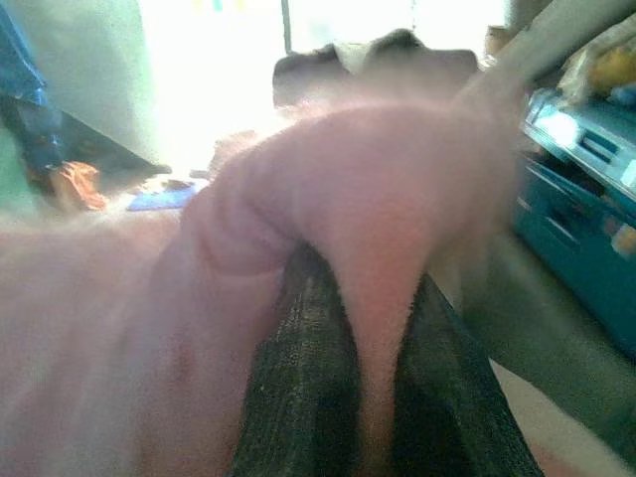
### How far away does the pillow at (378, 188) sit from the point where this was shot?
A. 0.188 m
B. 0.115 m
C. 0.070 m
C. 0.070 m

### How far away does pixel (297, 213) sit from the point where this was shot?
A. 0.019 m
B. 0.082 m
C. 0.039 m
B. 0.082 m

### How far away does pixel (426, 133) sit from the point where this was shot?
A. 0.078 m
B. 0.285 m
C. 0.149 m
A. 0.078 m

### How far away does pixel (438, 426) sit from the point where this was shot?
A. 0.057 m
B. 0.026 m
A. 0.057 m

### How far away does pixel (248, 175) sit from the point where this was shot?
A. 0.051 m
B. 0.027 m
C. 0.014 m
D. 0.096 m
D. 0.096 m

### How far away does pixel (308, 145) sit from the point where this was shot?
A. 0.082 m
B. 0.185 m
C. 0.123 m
A. 0.082 m

